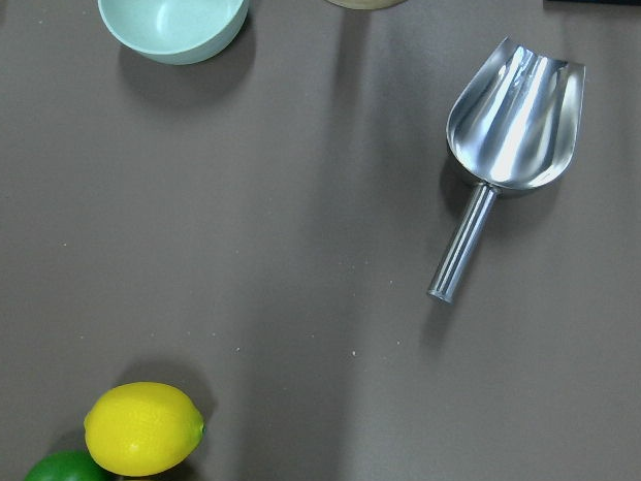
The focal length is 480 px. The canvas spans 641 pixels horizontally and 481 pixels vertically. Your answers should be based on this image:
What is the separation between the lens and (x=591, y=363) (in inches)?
14.66

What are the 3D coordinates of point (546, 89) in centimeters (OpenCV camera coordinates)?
(18.8, -12.6, 39.5)

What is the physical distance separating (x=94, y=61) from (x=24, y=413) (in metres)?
0.334

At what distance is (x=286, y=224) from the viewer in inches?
16.51

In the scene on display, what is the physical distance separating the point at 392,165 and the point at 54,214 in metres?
0.316

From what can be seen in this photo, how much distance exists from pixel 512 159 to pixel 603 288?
0.414 ft

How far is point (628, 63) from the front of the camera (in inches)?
15.99

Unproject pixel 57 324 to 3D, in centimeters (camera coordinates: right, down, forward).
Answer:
(-23.6, 7.5, 42.9)

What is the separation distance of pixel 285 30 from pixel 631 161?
32.5cm

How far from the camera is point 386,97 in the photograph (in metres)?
0.427

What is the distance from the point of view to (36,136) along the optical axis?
0.463 m

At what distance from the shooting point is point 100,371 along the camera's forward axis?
417 mm

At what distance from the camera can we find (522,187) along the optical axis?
1.171 feet

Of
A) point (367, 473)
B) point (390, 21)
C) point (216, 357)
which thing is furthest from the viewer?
point (390, 21)

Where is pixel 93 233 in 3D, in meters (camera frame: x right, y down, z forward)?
(-0.208, -0.006, 0.439)

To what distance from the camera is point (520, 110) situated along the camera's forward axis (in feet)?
1.283

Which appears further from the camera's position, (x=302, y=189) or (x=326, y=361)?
(x=302, y=189)

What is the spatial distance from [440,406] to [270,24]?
0.374 m

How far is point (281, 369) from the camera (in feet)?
1.312

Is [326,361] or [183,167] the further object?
[183,167]

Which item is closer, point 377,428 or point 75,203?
point 377,428

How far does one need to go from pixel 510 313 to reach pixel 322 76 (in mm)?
264

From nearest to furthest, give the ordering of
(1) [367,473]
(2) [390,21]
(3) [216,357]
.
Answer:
(1) [367,473] < (3) [216,357] < (2) [390,21]
